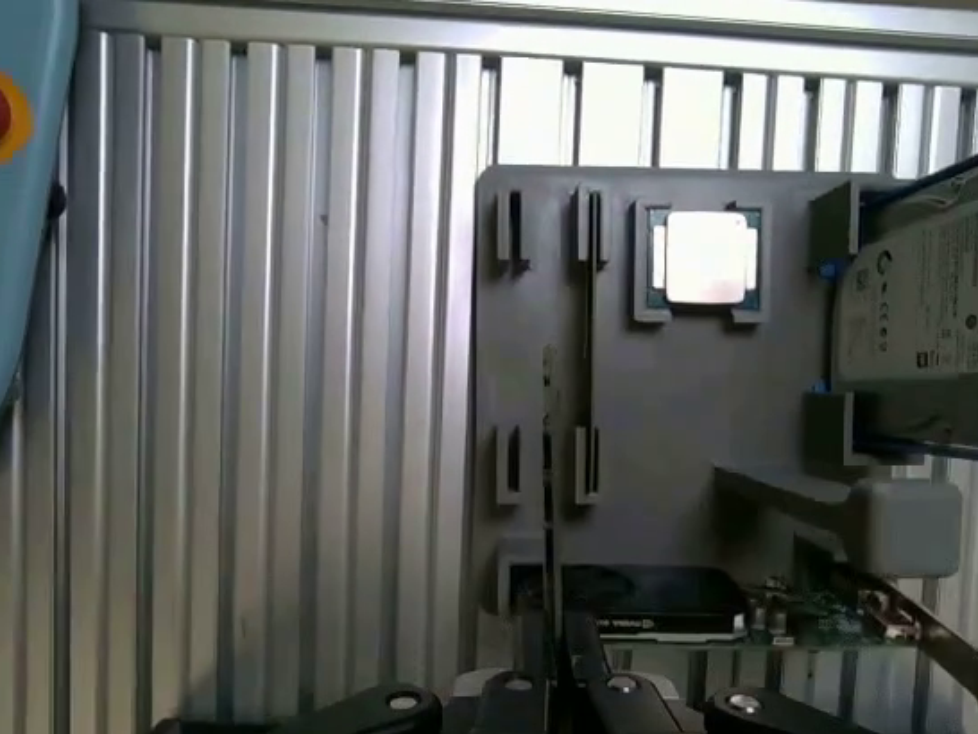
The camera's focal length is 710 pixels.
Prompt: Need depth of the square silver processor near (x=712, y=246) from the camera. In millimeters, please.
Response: 327 millimeters.

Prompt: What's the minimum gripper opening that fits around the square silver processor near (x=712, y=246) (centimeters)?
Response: 4.3 centimeters.

